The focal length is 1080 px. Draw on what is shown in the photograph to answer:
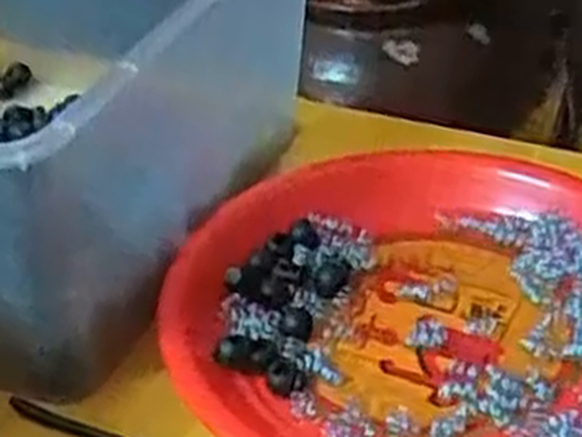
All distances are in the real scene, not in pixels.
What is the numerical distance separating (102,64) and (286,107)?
14.8 cm

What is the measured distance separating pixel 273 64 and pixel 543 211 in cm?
19.6

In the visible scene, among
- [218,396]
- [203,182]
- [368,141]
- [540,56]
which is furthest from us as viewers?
[540,56]

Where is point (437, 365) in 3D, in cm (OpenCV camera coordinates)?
(6.2, 6.3, 46.2)

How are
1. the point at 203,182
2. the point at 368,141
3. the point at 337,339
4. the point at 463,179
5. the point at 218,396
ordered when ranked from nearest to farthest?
the point at 218,396 < the point at 337,339 < the point at 463,179 < the point at 368,141 < the point at 203,182

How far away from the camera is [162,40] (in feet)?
1.591

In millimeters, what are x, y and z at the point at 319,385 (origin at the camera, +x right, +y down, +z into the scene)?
(12, 70, 454)

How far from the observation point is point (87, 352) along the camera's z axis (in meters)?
0.459

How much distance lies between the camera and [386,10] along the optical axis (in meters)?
1.195

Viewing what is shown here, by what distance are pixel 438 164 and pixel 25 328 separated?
23.7 cm

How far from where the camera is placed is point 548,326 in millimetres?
477

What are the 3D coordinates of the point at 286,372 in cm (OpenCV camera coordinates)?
(-0.2, 6.5, 45.4)

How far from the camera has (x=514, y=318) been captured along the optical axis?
0.484 m

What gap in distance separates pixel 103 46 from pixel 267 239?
10.60 inches

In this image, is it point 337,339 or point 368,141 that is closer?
point 337,339

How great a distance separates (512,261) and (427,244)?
0.042 metres

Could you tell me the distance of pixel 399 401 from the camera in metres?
0.448

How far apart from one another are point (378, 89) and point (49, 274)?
85.5 centimetres

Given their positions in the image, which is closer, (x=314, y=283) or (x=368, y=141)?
(x=314, y=283)

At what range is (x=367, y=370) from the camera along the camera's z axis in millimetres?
462

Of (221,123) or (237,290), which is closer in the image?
(237,290)

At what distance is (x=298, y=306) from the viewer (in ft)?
1.612

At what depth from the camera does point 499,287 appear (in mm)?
504
